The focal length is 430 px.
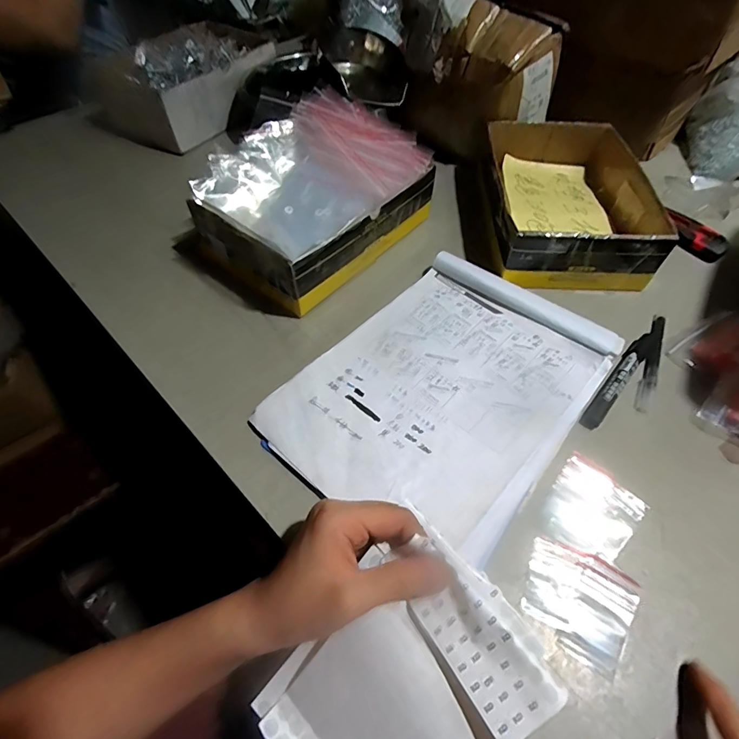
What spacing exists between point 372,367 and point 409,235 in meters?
0.22

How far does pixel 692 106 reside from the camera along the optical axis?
0.66 metres

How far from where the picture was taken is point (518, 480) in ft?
1.19

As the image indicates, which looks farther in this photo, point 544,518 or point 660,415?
point 660,415

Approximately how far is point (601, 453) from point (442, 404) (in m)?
0.15

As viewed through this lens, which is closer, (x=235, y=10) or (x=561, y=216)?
(x=561, y=216)

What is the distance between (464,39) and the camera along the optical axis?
1.803 ft

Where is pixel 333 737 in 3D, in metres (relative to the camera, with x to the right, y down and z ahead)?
(-0.024, 0.246, 0.286)

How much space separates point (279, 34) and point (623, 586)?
1236mm

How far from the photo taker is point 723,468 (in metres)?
0.38

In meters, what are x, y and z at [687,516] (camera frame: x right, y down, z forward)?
(0.265, 0.123, 0.356)

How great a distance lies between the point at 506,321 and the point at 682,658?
310 millimetres

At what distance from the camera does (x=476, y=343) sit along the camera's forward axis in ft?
1.46

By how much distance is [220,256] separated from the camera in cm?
49.8

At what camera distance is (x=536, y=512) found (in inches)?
13.86

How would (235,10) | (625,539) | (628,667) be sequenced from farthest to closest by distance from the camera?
1. (235,10)
2. (625,539)
3. (628,667)

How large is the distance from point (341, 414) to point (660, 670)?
29.7 centimetres

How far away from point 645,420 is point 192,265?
522 millimetres

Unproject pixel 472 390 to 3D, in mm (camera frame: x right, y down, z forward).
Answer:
(100, 20, 416)

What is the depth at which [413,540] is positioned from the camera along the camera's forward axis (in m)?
0.27

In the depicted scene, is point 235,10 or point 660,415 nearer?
point 660,415

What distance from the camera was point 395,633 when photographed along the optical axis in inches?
11.10

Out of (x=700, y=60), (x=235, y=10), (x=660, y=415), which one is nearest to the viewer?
(x=660, y=415)
